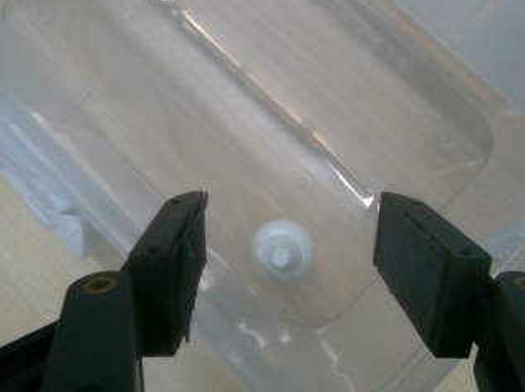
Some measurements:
Would you mind estimating how wide the small white cap at x=280, y=245 is, in m? Tell me briefly.
Answer: 0.038 meters or so.
How far apart are the box at x=300, y=103 and the small white cap at x=280, y=245 in real space, point to point, in m? Tell me briefly.
Answer: Roughly 0.090 meters.
